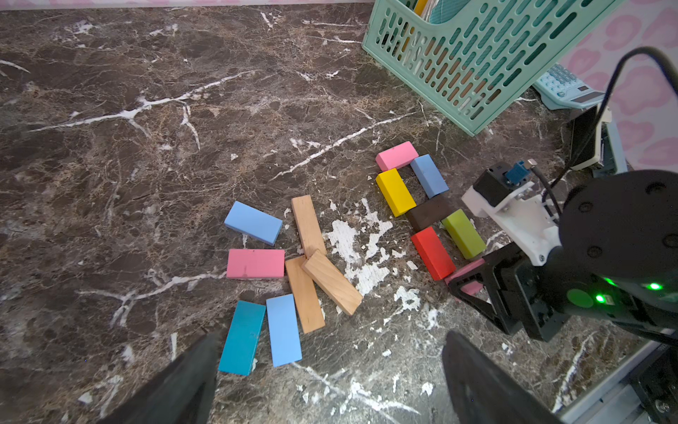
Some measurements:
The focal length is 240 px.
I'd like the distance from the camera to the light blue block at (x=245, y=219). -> approximately 10.9 inches
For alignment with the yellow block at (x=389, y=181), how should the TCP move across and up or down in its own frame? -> 3.2 inches to the right, then 1.1 inches down
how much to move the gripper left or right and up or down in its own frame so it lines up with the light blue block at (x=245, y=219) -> 3.9 inches to the left, then 1.8 inches down
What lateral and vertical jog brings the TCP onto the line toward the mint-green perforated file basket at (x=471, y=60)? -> 8.2 inches to the right, then 4.6 inches up
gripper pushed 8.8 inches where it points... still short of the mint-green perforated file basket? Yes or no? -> yes
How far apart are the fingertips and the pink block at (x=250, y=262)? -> approximately 7.4 inches
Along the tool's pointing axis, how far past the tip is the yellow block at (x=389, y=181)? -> approximately 9.9 inches
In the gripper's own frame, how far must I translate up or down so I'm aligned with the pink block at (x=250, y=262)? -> 3.1 inches down
